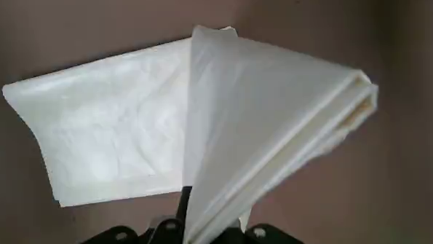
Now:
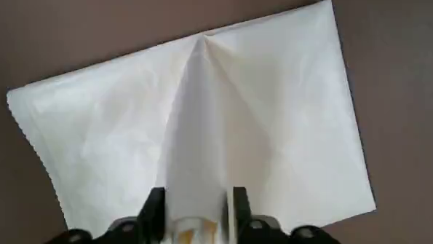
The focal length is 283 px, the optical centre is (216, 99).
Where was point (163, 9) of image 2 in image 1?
[105, 33]
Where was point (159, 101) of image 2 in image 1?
[103, 97]
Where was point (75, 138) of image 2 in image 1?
[49, 118]
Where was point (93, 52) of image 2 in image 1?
[60, 60]
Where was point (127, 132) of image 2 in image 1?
[83, 117]
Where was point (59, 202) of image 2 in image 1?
[42, 159]
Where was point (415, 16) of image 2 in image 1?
[293, 45]
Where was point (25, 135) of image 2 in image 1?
[18, 113]
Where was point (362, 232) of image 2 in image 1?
hidden
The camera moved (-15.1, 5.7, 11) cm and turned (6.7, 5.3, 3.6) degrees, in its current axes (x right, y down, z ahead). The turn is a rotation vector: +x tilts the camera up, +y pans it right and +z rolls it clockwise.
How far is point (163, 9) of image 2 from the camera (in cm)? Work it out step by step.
Same point in image 1: (105, 33)
Lens distortion: small
Without the rotation = (105, 33) rotated by (-6.7, -5.3, -3.6) degrees = (73, 73)
Shift in x = 73 - 163 = -90 px
Pixels from centre = 73 - 216 = -143 px
Depth = (focal length · move right - pixels from centre · move ahead) / shift = (283 · (-15.1) - (-143) · 11) / (-90) = (-4273.3 - (-1573)) / (-90) = -2700.3 / (-90) = 30.0 cm
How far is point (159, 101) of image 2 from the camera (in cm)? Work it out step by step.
Same point in image 1: (103, 97)
Lens distortion: small
Without the rotation = (103, 97) rotated by (-6.7, -5.3, -3.6) degrees = (72, 139)
Shift in x = 72 - 159 = -87 px
Pixels from centre = 72 - 216 = -144 px
Depth = (focal length · move right - pixels from centre · move ahead) / shift = (283 · (-15.1) - (-144) · 11) / (-87) = (-4273.3 - (-1584)) / (-87) = -2689.3 / (-87) = 30.9 cm
